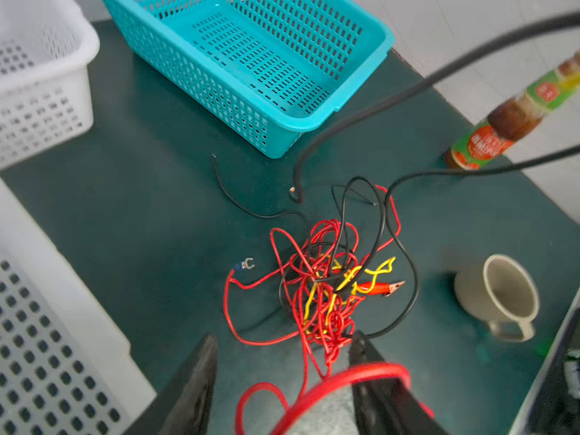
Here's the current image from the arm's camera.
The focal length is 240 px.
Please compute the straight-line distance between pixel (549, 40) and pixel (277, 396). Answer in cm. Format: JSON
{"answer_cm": 62.3}
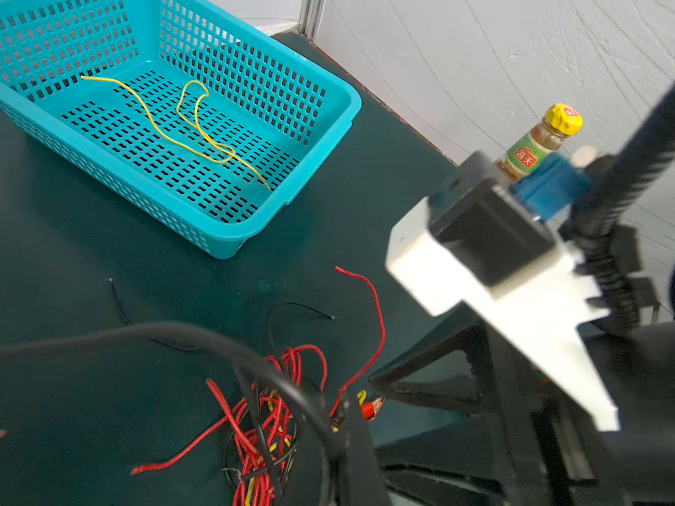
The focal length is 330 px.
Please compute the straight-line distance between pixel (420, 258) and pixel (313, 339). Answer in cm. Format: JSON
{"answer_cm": 24.6}
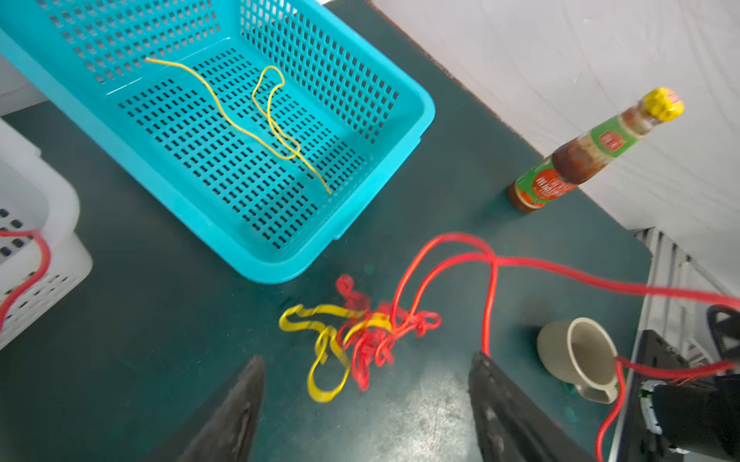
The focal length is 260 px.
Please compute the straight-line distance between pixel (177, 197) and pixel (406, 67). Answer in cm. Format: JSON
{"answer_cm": 43.2}
